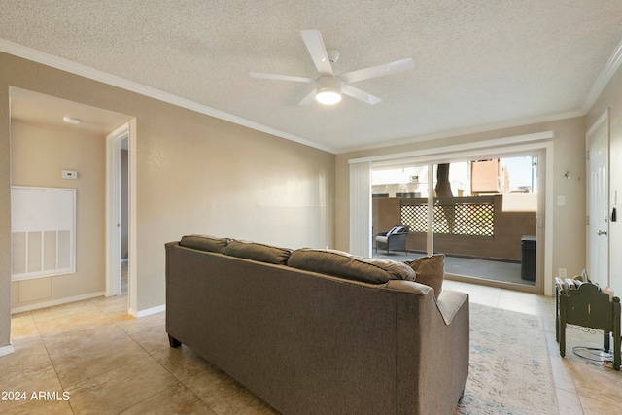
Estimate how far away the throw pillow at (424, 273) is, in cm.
129.3
